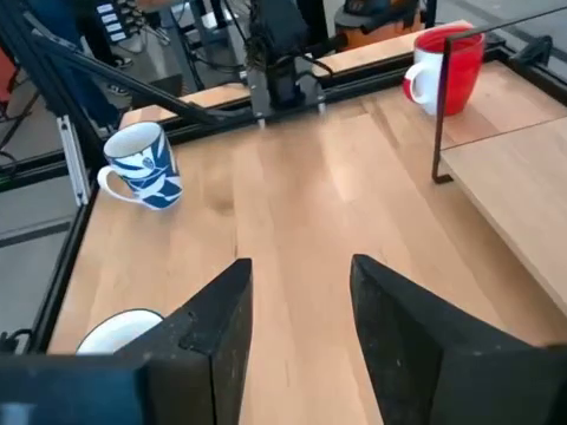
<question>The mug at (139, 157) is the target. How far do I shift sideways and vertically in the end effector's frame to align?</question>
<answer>170 mm left, 52 mm down</answer>
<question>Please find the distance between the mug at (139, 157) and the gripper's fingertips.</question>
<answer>430 mm</answer>
